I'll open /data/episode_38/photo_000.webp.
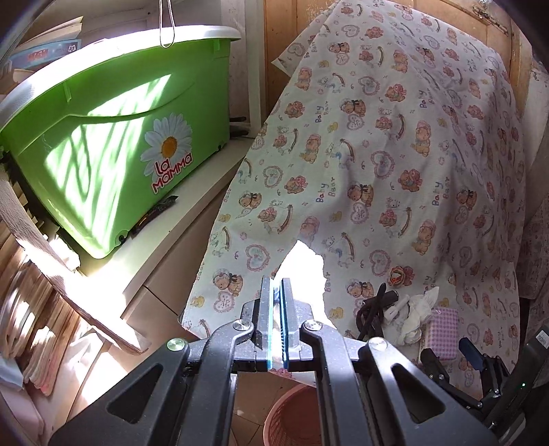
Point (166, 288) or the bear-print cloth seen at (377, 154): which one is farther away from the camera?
point (166, 288)
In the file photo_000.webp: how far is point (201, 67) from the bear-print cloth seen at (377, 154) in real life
30.4 cm
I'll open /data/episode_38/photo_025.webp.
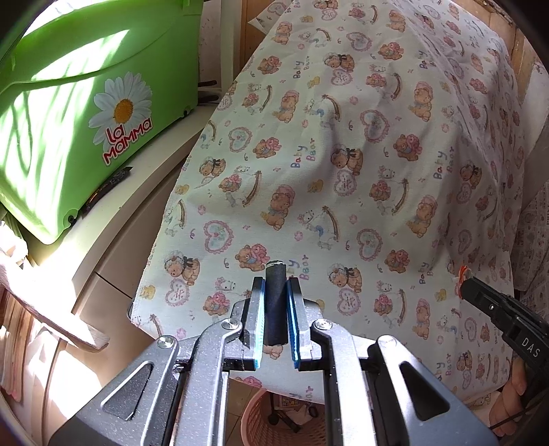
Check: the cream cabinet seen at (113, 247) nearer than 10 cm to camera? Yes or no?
no
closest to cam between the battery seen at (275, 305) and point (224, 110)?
the battery seen at (275, 305)
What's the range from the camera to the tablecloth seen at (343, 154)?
20.6 cm
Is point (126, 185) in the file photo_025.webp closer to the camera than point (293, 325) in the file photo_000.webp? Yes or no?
no
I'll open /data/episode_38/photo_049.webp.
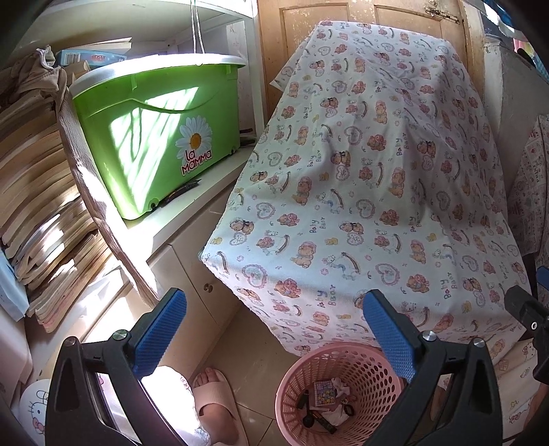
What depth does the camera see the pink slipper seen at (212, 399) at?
37.2 cm
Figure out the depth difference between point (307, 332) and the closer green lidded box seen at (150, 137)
5.4 cm
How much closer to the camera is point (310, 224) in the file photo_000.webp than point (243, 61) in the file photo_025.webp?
5.0 cm
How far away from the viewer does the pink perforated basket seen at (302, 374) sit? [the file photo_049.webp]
36.2 cm
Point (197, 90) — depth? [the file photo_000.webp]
28.0 cm
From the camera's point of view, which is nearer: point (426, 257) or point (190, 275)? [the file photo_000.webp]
point (426, 257)
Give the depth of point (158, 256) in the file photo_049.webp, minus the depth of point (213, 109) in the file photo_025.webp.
-5.8 cm
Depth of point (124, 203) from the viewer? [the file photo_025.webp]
21.7 cm
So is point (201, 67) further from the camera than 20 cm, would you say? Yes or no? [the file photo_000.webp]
yes
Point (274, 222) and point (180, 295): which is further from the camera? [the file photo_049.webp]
point (274, 222)
